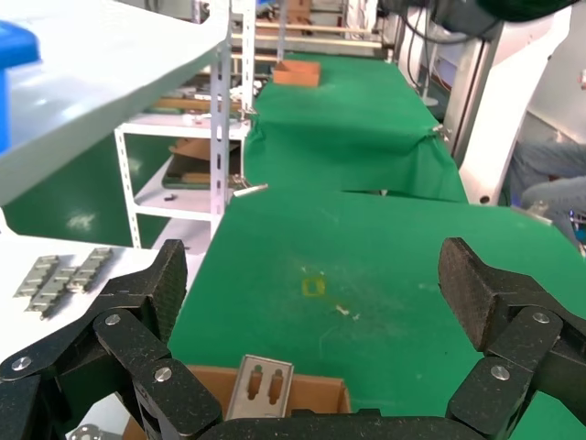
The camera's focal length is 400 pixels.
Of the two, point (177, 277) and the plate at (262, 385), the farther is the plate at (262, 385).
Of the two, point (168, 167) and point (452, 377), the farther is point (168, 167).
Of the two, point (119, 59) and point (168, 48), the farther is point (168, 48).
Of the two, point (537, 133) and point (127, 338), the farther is point (537, 133).
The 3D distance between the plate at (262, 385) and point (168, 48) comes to 15.5 inches.
